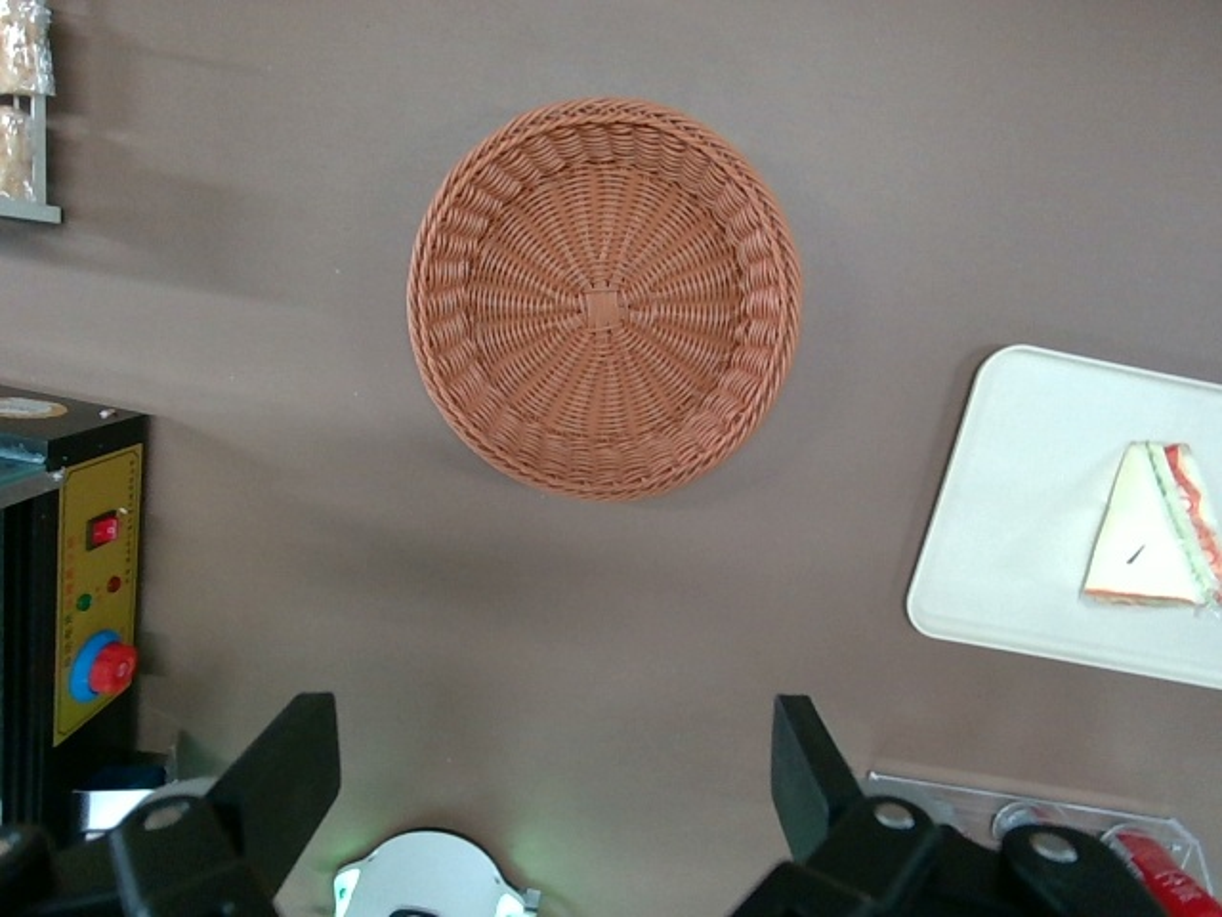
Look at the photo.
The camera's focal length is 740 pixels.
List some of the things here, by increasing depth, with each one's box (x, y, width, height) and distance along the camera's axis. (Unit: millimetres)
- black and yellow machine: [0, 386, 147, 456]; 537 mm
- gray rack: [0, 94, 63, 130]; 548 mm
- round wicker basket: [407, 99, 393, 402]; 591 mm
- white rectangular tray: [907, 346, 315, 342]; 630 mm
- plastic wrapped food: [1083, 441, 139, 170]; 652 mm
- clear plastic container: [861, 772, 353, 122]; 713 mm

